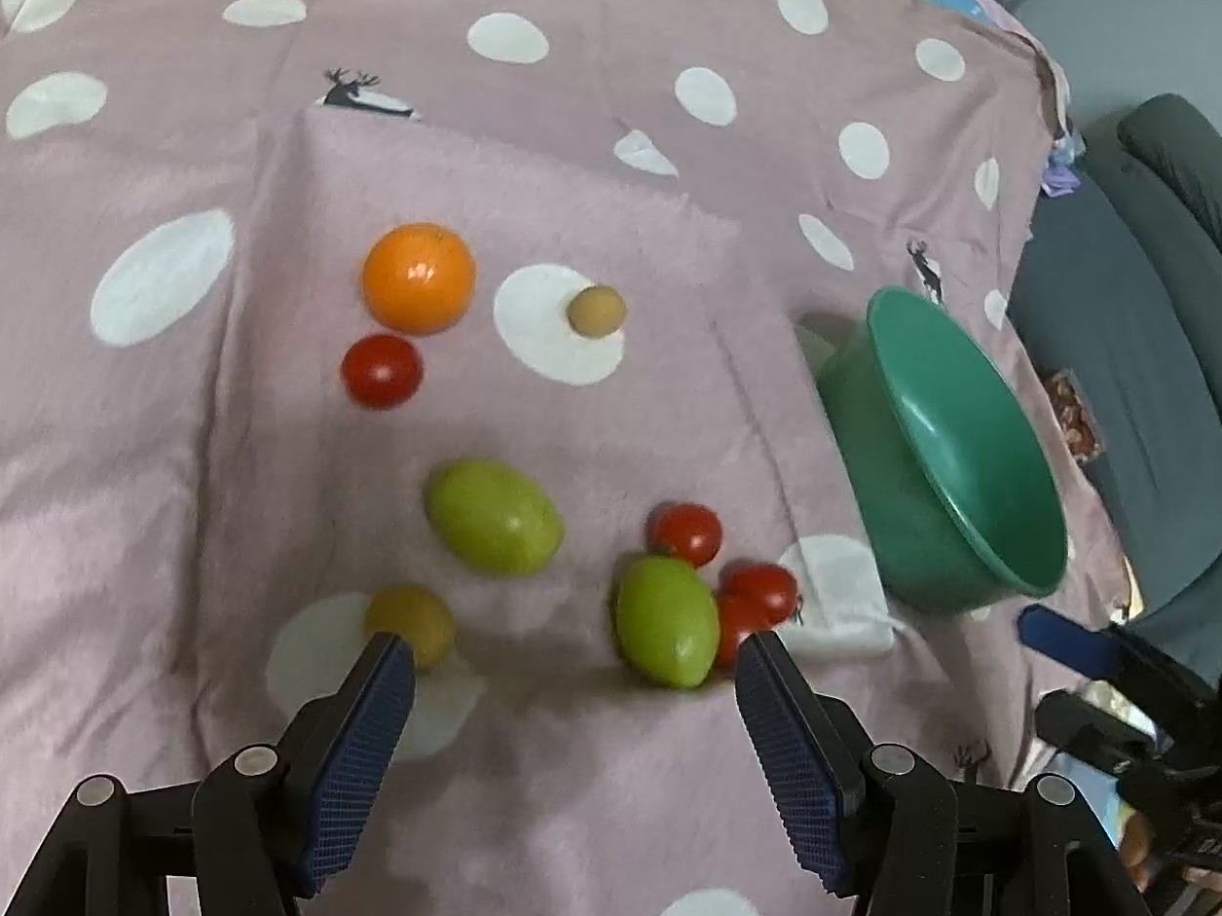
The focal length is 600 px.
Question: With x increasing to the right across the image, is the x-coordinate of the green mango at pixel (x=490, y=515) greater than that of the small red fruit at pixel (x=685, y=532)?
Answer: No

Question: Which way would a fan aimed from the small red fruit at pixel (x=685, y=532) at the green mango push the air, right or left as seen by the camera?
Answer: Left

